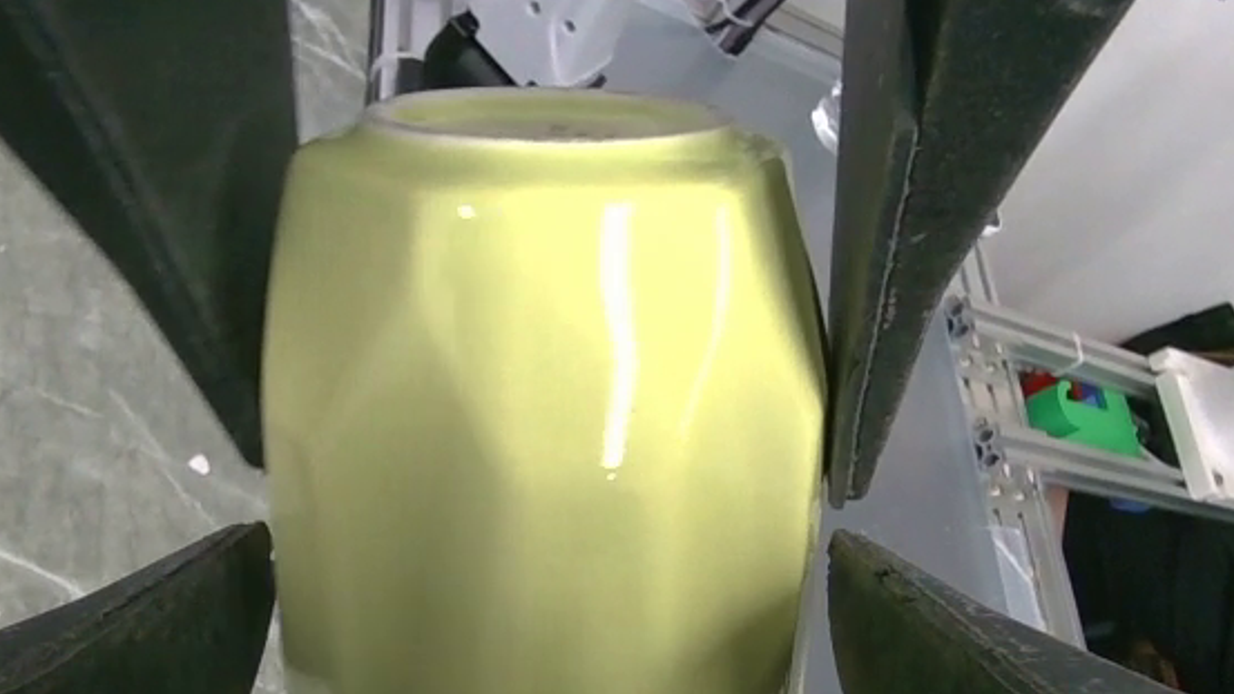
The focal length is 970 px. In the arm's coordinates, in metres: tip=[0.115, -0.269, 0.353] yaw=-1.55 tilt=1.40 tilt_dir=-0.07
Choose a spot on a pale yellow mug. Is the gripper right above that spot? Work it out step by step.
Pale yellow mug: at (543, 335)
Where the gripper would land: (545, 549)
Offset right in the image ~ -0.024 m
Offset up in the image ~ 0.002 m
Image right, in the arm's axes = (cos(yaw), sin(yaw)) = (cos(-1.55), sin(-1.55)) = (0.021, -1.000)
Image up, in the arm's axes = (-sin(yaw), cos(yaw)) = (1.000, 0.021)
Move = offset right * image right + offset up * image up = -0.024 * (0.021, -1.000) + 0.002 * (1.000, 0.021) = (0.001, 0.024) m
New position = tip + move = (0.115, -0.269) + (0.001, 0.024) = (0.116, -0.245) m
Length of the move = sqrt(0.001**2 + 0.024**2) = 0.024 m
Lined up (within 0.02 m)? 0.024 >= 0.02, so no
